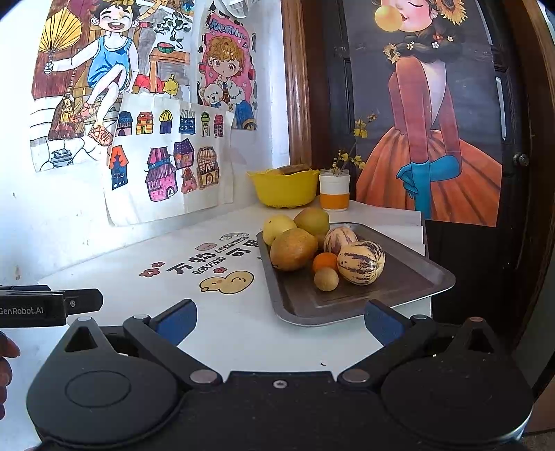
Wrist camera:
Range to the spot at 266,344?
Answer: 20.5 centimeters from the camera.
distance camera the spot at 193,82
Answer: Approximately 51.4 centimeters.
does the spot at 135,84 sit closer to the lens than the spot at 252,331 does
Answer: No
